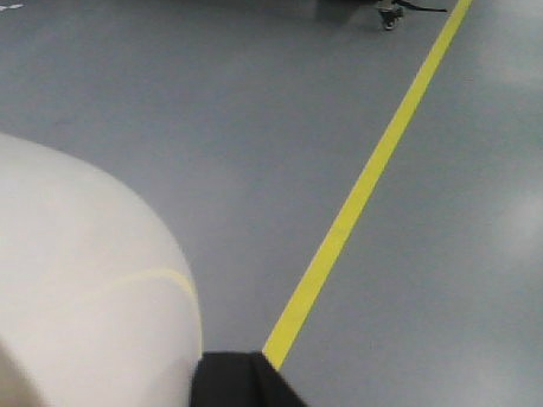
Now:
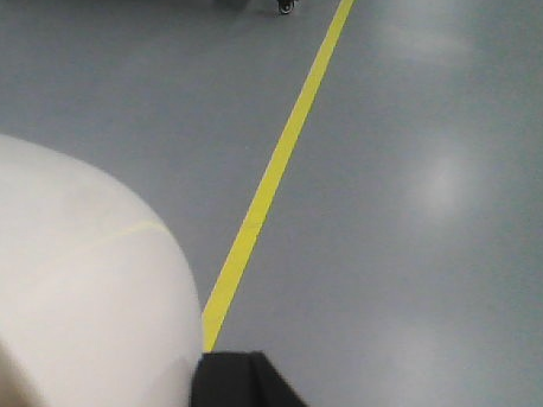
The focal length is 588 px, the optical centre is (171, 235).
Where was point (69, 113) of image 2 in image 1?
[165, 110]
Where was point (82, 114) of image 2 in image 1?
[177, 112]
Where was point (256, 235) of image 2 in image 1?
[340, 241]
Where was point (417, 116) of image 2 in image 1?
[521, 140]
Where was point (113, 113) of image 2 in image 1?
[207, 113]
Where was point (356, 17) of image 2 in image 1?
[462, 37]
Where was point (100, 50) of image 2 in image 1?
[199, 53]
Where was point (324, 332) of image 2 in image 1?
[403, 343]
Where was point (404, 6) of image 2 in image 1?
[515, 30]
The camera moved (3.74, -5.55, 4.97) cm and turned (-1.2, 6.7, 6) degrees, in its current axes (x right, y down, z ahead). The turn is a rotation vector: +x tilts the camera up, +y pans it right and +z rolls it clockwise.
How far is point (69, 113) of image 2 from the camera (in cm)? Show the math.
Same point in image 1: (165, 110)
Lens distortion: small
Without the rotation = (165, 110) rotated by (1.2, -6.7, -6) degrees = (82, 101)
Shift in x = 82 - 69 = 13 px
Pixels from centre = 82 - 171 = -89 px
Depth = (focal length × move right - pixels from centre × move ahead) / shift = (588 × 3.74 - (-89) × 4.97) / 13 = (2199.12 - (-442.33)) / 13 = 2641.45 / 13 = 203.2 cm
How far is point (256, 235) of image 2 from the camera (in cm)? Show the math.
Same point in image 1: (340, 241)
Lens distortion: small
Without the rotation = (340, 241) rotated by (1.2, -6.7, -6) degrees = (267, 215)
Shift in y = 215 - 235 = -20 px
Pixels from centre = 215 - 235 = -20 px
Depth = (focal length × move down - pixels from centre × move ahead) / shift = (588 × (-5.55) - (-20) × 4.97) / (-20) = (-3263.4 - (-99.4)) / (-20) = -3164 / (-20) = 158.2 cm
